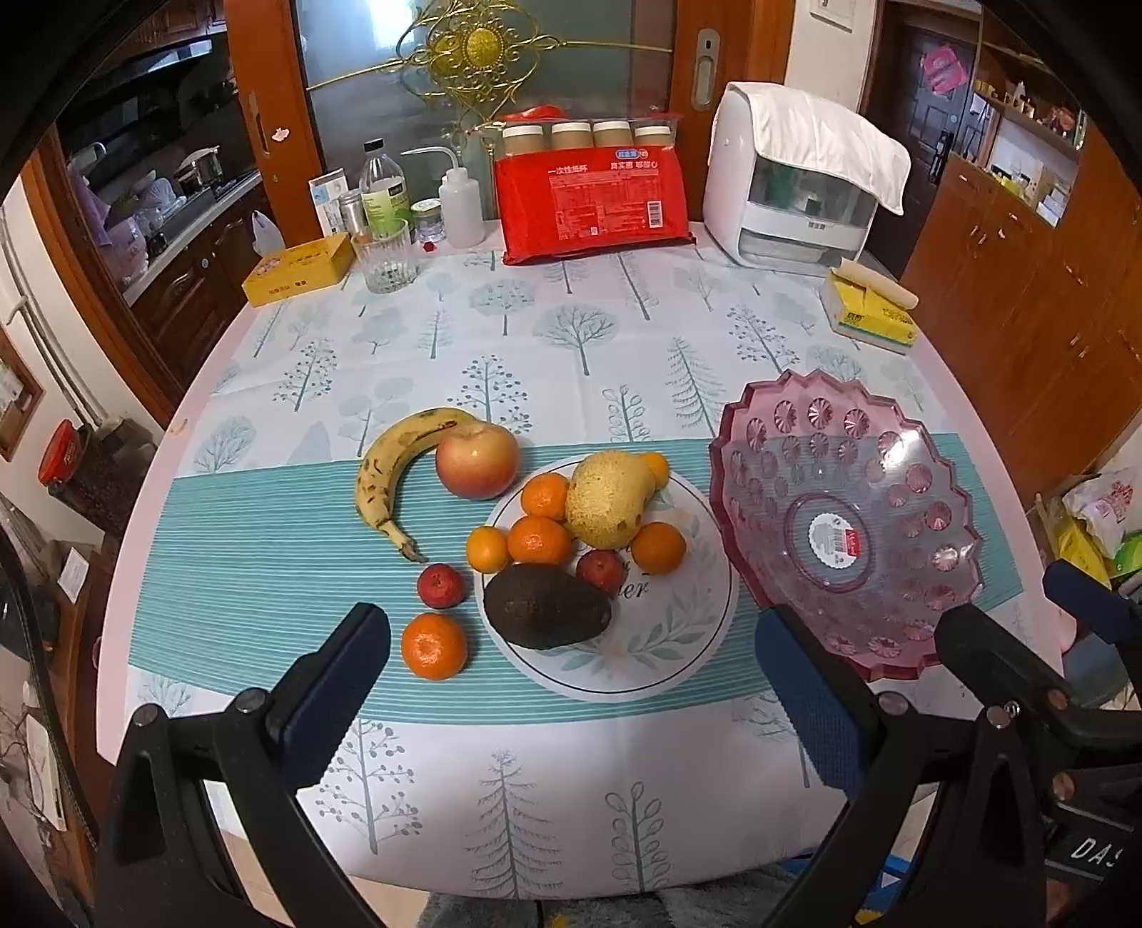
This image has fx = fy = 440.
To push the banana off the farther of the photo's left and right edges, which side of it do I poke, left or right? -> Left.
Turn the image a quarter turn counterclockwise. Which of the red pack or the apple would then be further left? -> The red pack.
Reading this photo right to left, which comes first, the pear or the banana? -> The pear.
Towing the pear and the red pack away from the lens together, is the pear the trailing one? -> Yes.
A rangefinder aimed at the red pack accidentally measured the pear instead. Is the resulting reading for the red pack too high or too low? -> Too low.
